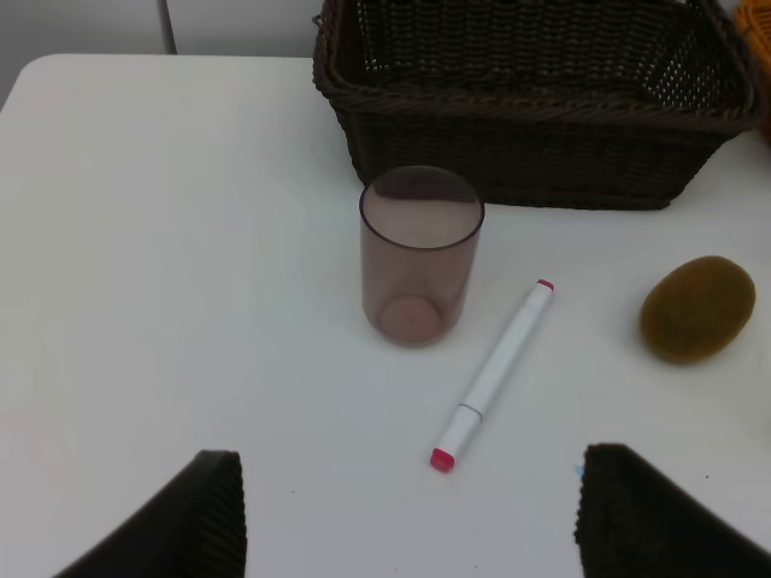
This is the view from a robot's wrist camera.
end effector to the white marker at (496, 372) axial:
12 inches.
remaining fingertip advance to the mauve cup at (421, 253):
11 inches.
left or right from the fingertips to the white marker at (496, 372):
Right.
